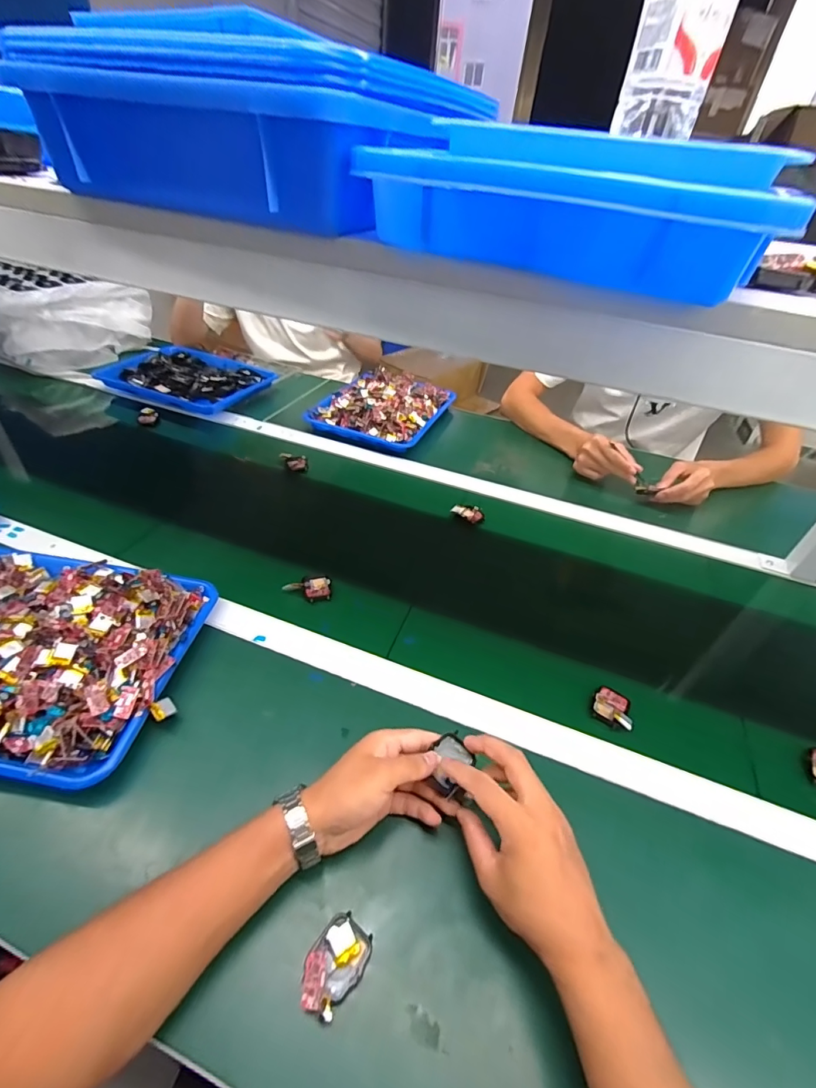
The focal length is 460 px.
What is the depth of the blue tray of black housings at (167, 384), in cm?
105.5
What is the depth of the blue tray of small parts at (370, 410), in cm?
100.4
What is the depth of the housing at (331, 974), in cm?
33.9
